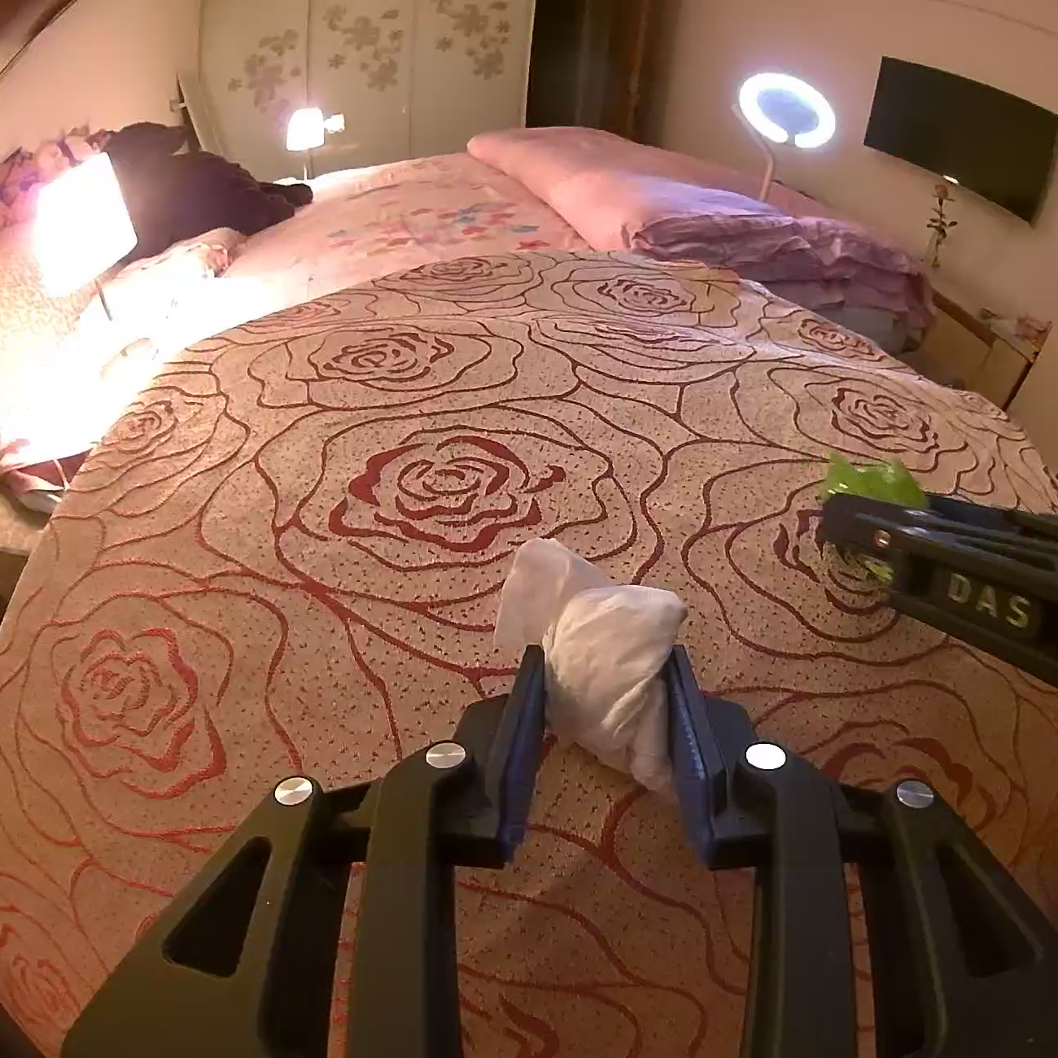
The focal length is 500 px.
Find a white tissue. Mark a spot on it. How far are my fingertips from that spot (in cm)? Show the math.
Where the fingertips would meet: pixel (598, 673), depth: about 13.1 cm
White tissue: pixel (607, 637), depth: about 11.0 cm
Ahead = object depth - fingertip depth = 11.0 - 13.1 = -2.1 cm
Right of the fingertips: about 0.2 cm
Down from the fingertips: about -1.4 cm
Straight-line distance = sqrt(ahead^2 + right^2 + down^2) = sqrt((-2.1)^2 + 0.2^2 + (-1.4)^2) = 2.5 cm
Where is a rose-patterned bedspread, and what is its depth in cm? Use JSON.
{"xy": [259, 589], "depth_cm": 13.2}
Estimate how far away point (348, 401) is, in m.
0.194
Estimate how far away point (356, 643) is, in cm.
12.7
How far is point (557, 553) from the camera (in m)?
0.125
